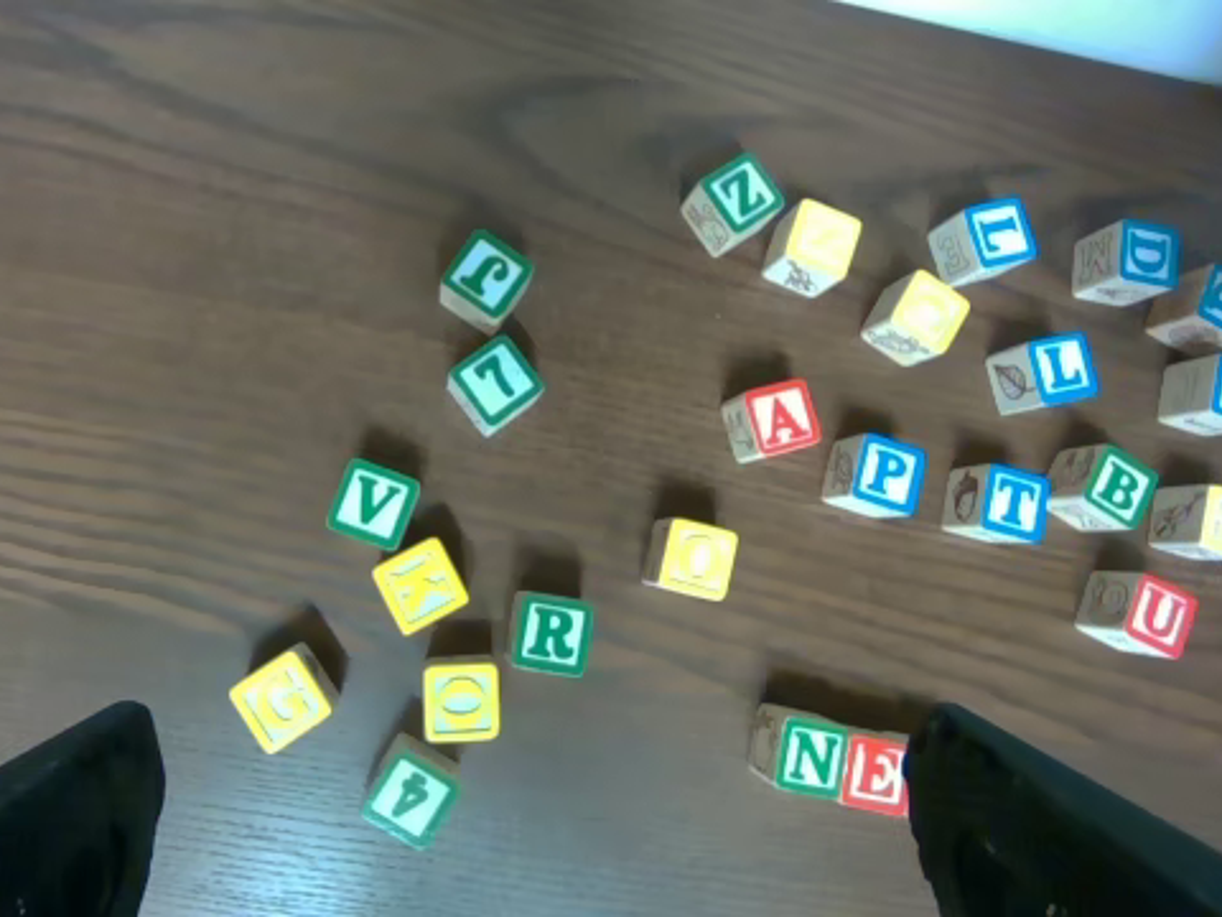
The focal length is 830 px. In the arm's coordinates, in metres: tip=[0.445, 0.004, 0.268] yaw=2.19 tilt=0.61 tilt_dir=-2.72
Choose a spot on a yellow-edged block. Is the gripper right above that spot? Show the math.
Yellow-edged block: pixel (281, 699)
Where the gripper would land: (440, 622)
Error right in the image ~ -0.063 m
Error up in the image ~ -0.028 m
Image right, in the arm's axes = (cos(yaw), sin(yaw)) = (cos(2.19), sin(2.19)) = (-0.580, 0.814)
Image up, in the arm's axes = (-sin(yaw), cos(yaw)) = (-0.814, -0.580)
Move = error right * image right + error up * image up = -0.063 * (-0.580, 0.814) + (-0.028) * (-0.814, -0.580) = (0.059, -0.035) m
New position = tip + move = (0.445, 0.004) + (0.059, -0.035) = (0.504, -0.031) m
Length of the move = sqrt(0.059**2 + (-0.035)**2) = 0.069 m
Lined up (within 0.02 m)? 0.069 >= 0.02, so no
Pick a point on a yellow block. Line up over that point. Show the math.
Yellow block: pixel (416, 576)
Where the gripper would land: (440, 622)
Error right in the image ~ -0.011 m
Error up in the image ~ 0.020 m
Image right, in the arm's axes = (cos(yaw), sin(yaw)) = (cos(2.19), sin(2.19)) = (-0.580, 0.814)
Image up, in the arm's axes = (-sin(yaw), cos(yaw)) = (-0.814, -0.580)
Move = error right * image right + error up * image up = -0.011 * (-0.580, 0.814) + 0.020 * (-0.814, -0.580) = (-0.010, -0.021) m
New position = tip + move = (0.445, 0.004) + (-0.010, -0.021) = (0.435, -0.017) m
Length of the move = sqrt((-0.010)**2 + (-0.021)**2) = 0.023 m
Lined up before the move (within 0.02 m)? 0.023 >= 0.02, so no
